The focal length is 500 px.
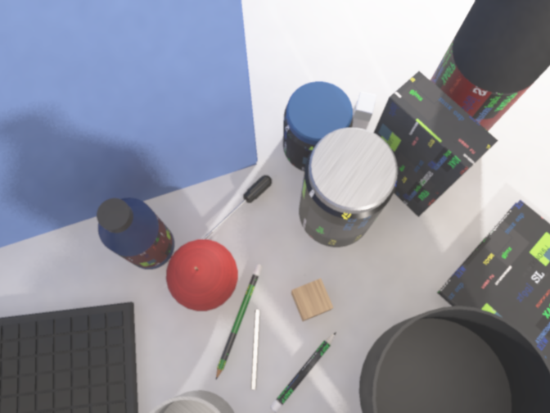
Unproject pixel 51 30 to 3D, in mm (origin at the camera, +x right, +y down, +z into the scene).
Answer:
(-134, -105, 300)

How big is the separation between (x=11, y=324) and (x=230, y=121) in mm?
331

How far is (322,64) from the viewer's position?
0.659 metres

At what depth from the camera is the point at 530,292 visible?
0.563m

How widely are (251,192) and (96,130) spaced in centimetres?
21.7

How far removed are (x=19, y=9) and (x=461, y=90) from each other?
0.390 metres

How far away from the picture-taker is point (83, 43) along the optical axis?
1.047 feet

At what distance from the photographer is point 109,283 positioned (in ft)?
1.903

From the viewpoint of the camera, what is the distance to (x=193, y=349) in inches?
22.01

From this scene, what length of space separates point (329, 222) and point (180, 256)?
159 mm

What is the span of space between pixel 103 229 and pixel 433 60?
46.4 cm

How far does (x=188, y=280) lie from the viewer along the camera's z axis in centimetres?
51.1

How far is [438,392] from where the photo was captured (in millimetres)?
542

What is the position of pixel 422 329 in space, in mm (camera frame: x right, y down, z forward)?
(164, 137, 560)

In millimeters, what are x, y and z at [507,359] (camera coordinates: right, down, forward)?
(244, 161, 532)

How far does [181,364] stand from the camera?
0.555 metres

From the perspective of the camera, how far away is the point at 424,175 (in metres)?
0.516

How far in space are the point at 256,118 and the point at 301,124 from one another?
4.84 inches
